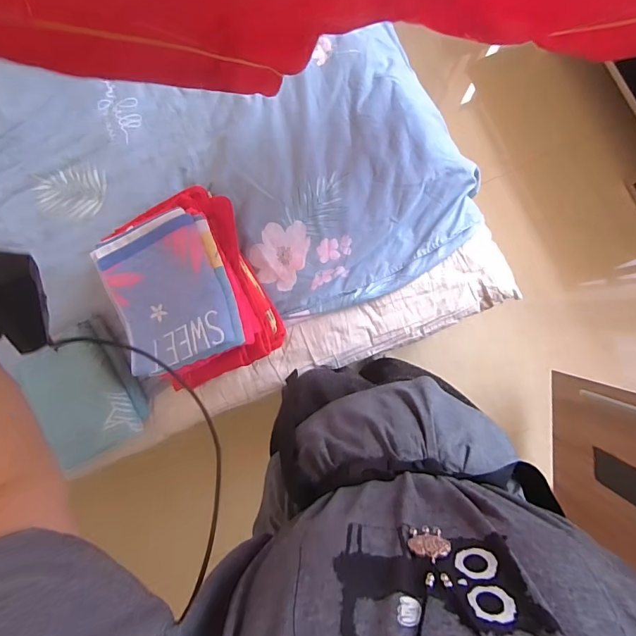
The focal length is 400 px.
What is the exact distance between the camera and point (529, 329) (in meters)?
1.398

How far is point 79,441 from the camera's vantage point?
84.9 cm

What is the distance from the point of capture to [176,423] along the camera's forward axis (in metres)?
0.935

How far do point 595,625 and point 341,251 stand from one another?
0.742m

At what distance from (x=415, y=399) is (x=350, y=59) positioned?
79.1 centimetres

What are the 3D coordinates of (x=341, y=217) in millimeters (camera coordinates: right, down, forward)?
(54, -234, 866)

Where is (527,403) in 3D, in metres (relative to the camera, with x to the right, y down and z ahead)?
(0.699, 0.268, 1.397)

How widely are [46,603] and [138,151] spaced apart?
91.2 centimetres

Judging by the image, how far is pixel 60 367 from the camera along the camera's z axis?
860 millimetres

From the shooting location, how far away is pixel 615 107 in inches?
48.40

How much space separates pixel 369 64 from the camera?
844mm

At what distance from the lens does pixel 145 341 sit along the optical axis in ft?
2.433

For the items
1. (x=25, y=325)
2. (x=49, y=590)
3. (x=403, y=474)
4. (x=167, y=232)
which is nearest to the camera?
(x=49, y=590)

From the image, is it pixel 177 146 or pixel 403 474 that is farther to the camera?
pixel 177 146

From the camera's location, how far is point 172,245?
0.707m

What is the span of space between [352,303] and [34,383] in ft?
2.283

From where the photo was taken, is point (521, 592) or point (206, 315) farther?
point (206, 315)

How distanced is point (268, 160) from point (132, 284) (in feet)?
1.320

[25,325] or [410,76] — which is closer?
[25,325]

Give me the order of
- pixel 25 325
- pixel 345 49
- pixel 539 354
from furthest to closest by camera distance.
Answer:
pixel 539 354, pixel 345 49, pixel 25 325

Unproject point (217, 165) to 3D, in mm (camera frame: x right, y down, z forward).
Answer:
(-233, -359, 871)

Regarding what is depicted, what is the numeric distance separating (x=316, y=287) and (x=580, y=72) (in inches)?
49.04

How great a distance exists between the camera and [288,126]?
86.9 cm
